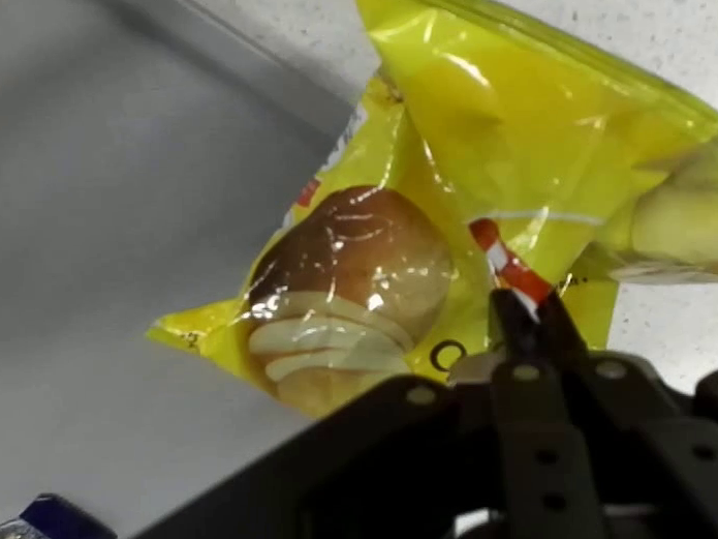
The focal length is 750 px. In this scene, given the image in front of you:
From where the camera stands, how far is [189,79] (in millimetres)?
245

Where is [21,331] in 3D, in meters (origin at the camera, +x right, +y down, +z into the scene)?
(-0.133, 0.024, 0.303)

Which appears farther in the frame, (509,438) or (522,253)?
(522,253)

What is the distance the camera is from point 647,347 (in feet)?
1.027

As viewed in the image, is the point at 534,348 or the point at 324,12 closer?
the point at 534,348

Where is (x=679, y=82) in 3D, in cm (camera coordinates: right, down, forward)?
(10.7, -6.2, 24.7)

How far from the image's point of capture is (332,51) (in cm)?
24.3

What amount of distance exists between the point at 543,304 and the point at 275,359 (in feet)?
0.222

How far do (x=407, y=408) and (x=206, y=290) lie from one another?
0.622 feet

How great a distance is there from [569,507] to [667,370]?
0.852 feet

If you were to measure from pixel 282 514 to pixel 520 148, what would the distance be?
0.285 ft

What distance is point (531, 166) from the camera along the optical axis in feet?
0.487

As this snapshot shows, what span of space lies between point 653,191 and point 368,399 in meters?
0.075

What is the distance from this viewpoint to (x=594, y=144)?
0.476ft

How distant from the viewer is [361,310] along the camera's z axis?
17.4 centimetres

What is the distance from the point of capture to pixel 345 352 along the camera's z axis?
17.8 cm

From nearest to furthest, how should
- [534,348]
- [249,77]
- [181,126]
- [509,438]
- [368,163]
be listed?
[509,438], [534,348], [368,163], [249,77], [181,126]

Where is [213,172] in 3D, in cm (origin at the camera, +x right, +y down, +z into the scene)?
(-5.0, -3.4, 26.4)

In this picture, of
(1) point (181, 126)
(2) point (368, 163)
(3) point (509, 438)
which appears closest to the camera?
(3) point (509, 438)

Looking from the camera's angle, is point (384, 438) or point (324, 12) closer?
point (384, 438)

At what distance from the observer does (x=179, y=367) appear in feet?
1.029

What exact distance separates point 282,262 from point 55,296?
0.497 feet

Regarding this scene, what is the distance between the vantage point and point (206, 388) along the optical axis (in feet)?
1.051
